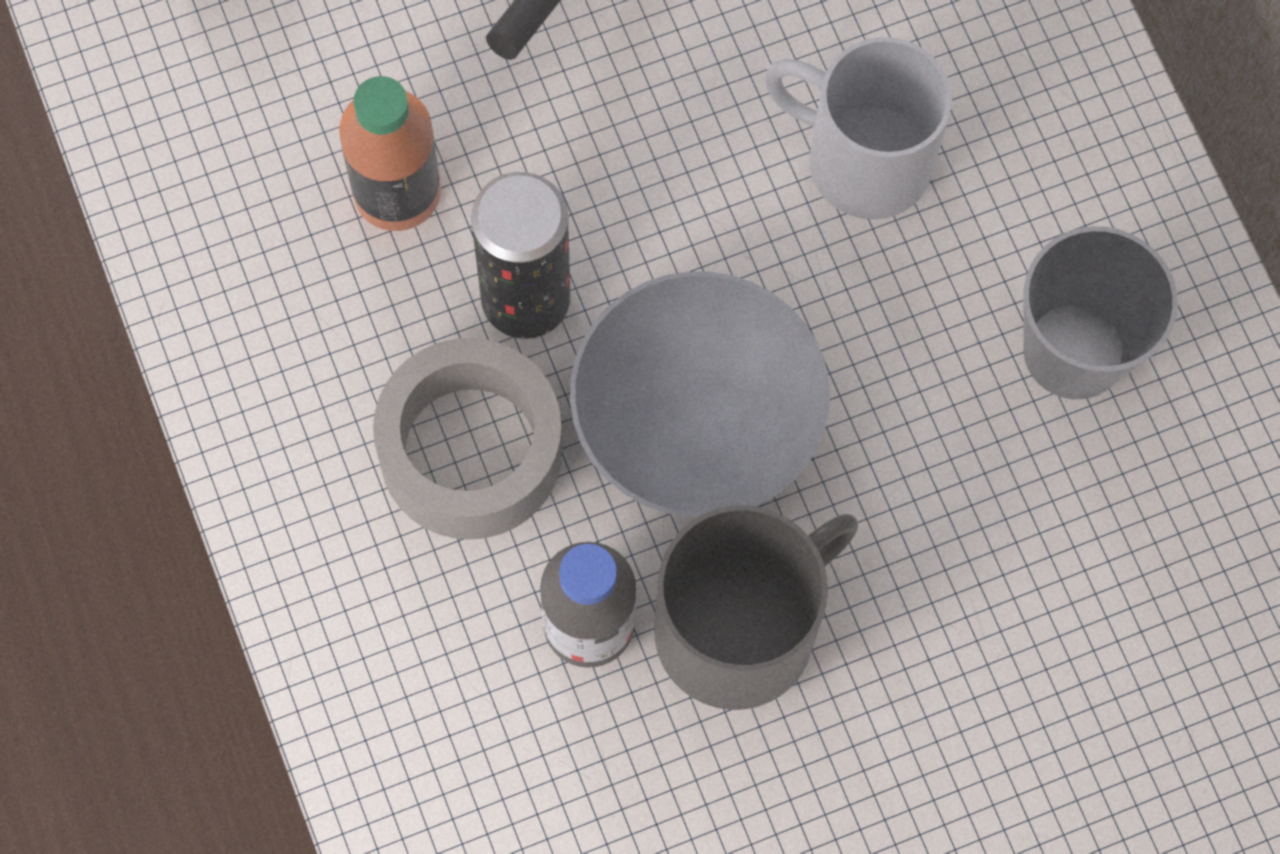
How far back from the lens is the bottle at column 588, row 604? -> The camera is 1.5 meters from the bottle at column 588, row 604.
The surface at column 29, row 184 is it farther from camera than the surface at column 1031, row 142? Answer yes or no. -> yes
What's the camera depth reading for the mug at column 743, row 603? -> 1.6 meters.
Between the mug at column 743, row 603 and the cup at column 1094, row 310, what's the distance? -> The distance is about 0.3 meters.
is the cup at column 1094, row 310 closer than 1 meter to the camera
Answer yes or no. -> no
How far does the surface at column 230, row 392 lie from the point of view of this shot? -> Estimated at 1.6 meters.
